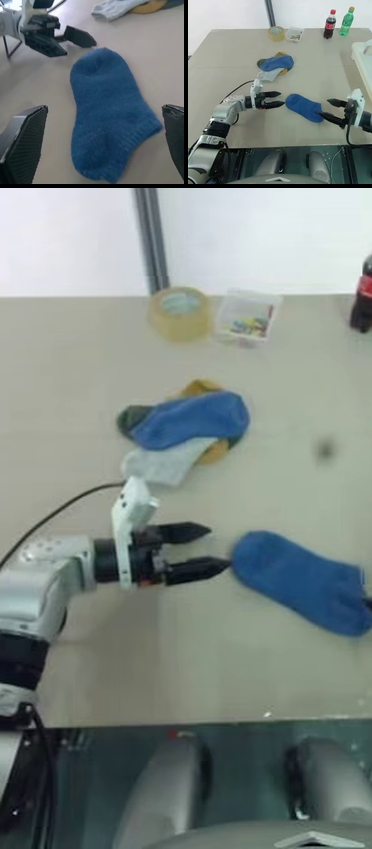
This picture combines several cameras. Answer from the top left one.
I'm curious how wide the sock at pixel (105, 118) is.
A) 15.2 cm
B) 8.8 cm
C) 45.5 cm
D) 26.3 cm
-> B) 8.8 cm
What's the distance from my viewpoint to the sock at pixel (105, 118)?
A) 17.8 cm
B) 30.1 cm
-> A) 17.8 cm
